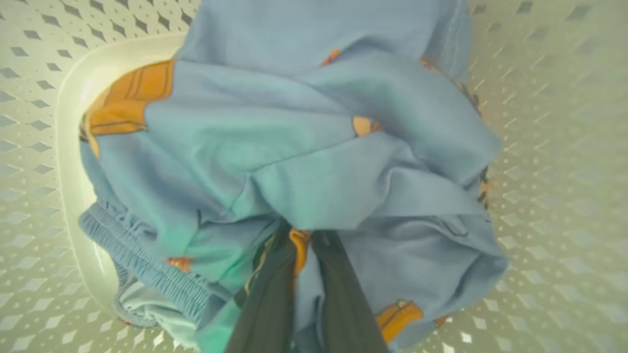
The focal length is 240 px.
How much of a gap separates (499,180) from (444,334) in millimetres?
112

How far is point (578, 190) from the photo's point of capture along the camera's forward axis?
0.498 feet

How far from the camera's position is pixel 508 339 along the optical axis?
0.536 feet

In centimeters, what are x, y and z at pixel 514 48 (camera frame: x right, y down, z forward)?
(12.8, -7.9, 14.8)

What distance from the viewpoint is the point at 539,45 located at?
148 millimetres

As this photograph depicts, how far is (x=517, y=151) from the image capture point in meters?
0.16

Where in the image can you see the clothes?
(304,147)

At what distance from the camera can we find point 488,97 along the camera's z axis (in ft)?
0.51

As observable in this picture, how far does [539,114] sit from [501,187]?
53 mm

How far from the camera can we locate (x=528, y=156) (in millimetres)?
159

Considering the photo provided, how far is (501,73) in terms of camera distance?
0.497 ft

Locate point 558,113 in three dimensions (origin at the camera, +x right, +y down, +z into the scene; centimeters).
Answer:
(16.0, -3.9, 15.2)

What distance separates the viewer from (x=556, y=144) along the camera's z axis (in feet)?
0.51

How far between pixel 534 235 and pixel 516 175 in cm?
4.5
